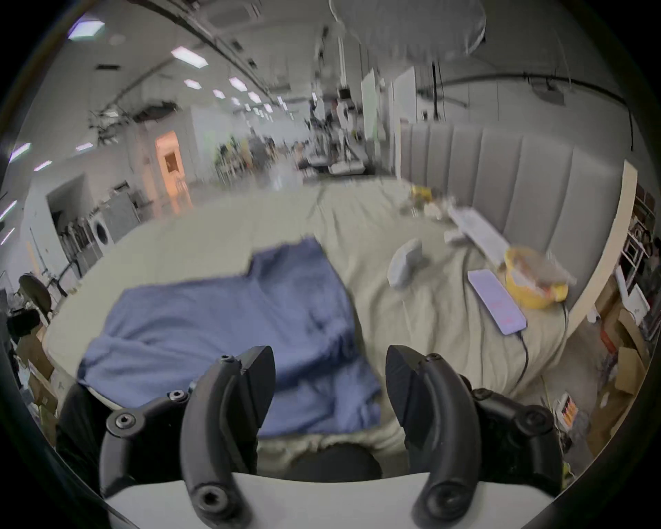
- Work out how far pixel (x=175, y=242) is from the camera's viewpoint. Report lengths in centimetres.
- 60.5 centimeters, roughly.
- Work out how far pixel (x=208, y=255) is from the camera's viewpoint. Report lengths in centimetres.
- 49.9 centimeters, roughly.
- Work out how far pixel (x=379, y=138) is from the camera's viewpoint. Report lengths in centimetres.
- 310.1 centimeters, roughly.
- Work out how far pixel (x=402, y=278) is from the camera's viewpoint. Report lengths in centimetres.
- 35.9 centimeters, roughly.
